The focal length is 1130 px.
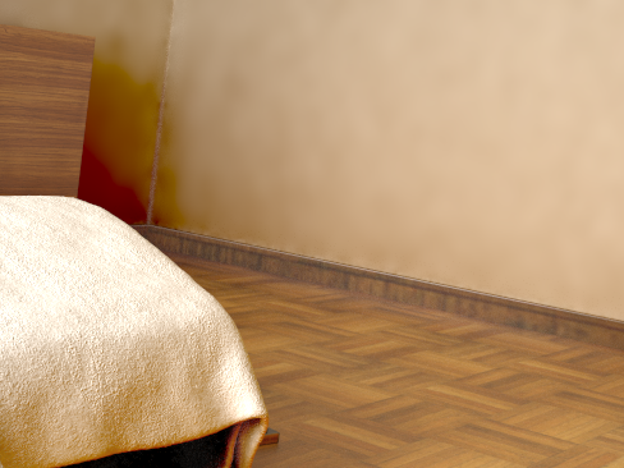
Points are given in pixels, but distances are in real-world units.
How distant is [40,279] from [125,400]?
0.81 ft

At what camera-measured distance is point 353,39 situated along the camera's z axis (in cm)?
457

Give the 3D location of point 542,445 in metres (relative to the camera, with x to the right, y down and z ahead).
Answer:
(0.54, 0.49, 2.72)

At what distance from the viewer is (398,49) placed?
4436 millimetres

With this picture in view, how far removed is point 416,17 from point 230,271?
1.31 m

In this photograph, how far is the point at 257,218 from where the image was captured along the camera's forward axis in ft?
16.2

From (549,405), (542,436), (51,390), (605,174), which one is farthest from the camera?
(605,174)

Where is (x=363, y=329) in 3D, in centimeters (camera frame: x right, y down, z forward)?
(18, 31, 388)

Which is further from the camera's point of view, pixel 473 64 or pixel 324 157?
pixel 324 157

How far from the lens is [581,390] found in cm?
328

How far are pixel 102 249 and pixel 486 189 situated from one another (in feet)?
7.68

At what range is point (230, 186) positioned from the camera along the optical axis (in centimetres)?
502

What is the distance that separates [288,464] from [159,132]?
306cm

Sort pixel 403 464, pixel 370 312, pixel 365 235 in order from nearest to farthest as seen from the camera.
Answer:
pixel 403 464
pixel 370 312
pixel 365 235

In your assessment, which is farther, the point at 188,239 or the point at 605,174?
the point at 188,239

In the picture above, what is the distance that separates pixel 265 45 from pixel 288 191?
0.64 metres

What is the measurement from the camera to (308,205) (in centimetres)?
475

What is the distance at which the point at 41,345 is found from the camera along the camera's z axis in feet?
5.82

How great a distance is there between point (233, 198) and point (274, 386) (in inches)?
80.3

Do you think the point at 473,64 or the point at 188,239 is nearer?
the point at 473,64

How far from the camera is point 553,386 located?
130 inches

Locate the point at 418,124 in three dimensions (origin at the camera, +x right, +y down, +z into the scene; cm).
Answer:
(41, -42, 439)

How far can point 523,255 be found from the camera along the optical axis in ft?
13.5
